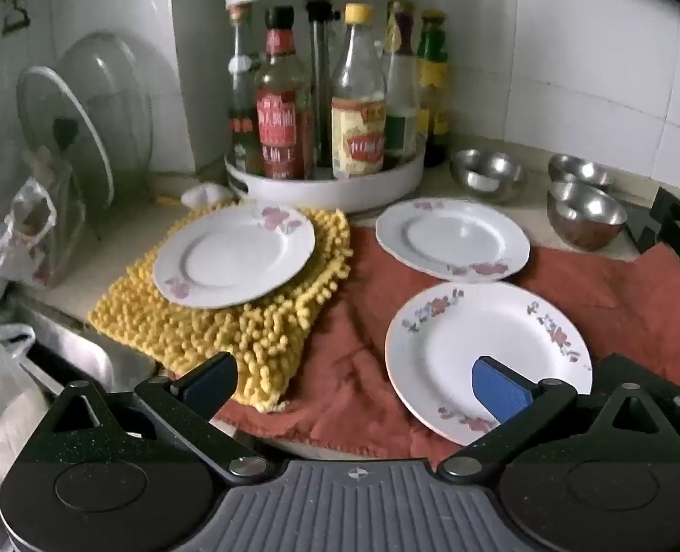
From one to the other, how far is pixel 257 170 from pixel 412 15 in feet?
0.929

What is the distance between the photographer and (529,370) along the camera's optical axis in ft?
0.852

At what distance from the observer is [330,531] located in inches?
1.75

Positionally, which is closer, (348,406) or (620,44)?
(348,406)

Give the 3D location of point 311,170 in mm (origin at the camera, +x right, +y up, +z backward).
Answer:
(-36, 130, -438)

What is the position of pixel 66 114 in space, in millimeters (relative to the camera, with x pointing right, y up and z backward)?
(-427, 248, -404)

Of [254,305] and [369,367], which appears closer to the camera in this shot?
[369,367]

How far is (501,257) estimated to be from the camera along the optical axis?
0.367 m

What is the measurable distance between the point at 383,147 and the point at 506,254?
0.191m

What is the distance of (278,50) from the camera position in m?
0.338

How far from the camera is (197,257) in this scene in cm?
38.2

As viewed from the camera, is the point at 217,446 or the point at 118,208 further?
the point at 118,208

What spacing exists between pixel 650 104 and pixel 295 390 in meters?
0.739

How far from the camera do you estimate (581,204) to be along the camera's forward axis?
41.7 centimetres

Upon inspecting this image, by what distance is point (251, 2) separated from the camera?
13.38 inches

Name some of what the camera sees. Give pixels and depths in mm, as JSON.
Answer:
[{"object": "yellow mat", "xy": [245, 344], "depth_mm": 280}, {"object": "sink", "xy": [66, 349], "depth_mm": 308}, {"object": "red cloth", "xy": [354, 334], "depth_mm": 299}]

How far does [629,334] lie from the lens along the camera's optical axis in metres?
0.278

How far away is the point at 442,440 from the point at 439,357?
73 millimetres
